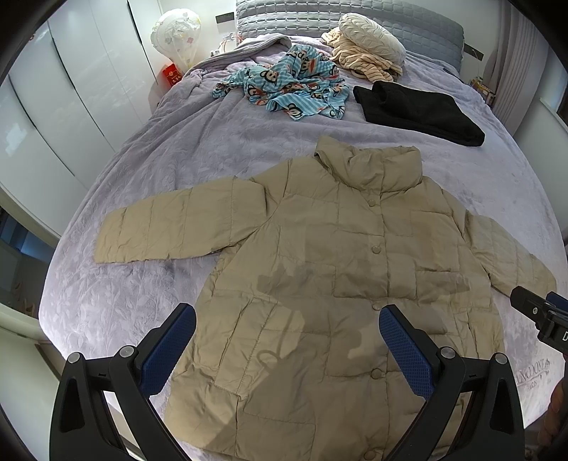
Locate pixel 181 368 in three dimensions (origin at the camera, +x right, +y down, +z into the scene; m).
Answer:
(-0.154, 0.186, 0.266)

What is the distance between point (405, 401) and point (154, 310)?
0.432 m

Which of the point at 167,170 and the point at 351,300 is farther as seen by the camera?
the point at 167,170

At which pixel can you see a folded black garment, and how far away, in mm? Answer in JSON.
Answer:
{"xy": [422, 110], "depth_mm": 515}

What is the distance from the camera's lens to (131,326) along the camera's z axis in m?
0.315

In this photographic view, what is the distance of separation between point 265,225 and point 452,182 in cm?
48.6

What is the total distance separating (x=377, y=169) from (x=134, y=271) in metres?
0.537

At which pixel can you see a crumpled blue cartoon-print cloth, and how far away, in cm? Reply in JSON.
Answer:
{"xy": [284, 88], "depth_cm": 60.0}

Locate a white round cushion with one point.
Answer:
(373, 34)

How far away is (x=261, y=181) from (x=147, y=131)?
493 mm

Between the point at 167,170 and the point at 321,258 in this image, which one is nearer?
the point at 321,258

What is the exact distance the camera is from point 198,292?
13.69 inches

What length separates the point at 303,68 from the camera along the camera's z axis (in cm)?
59.7

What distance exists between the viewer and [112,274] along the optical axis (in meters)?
0.371

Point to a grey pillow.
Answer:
[319, 14]

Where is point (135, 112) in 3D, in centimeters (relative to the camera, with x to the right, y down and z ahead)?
(-123.7, -109.5, 125.0)

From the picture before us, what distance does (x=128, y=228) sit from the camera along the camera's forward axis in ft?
1.335

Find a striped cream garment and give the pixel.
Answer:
(365, 60)

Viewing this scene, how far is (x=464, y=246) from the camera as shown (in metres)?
0.325

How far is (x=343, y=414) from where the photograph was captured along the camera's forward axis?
216mm

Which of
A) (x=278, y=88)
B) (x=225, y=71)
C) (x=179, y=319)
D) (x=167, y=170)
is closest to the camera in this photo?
(x=179, y=319)

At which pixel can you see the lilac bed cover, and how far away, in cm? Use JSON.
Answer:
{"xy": [145, 171], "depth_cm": 49.7}

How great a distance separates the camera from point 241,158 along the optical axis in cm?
50.0
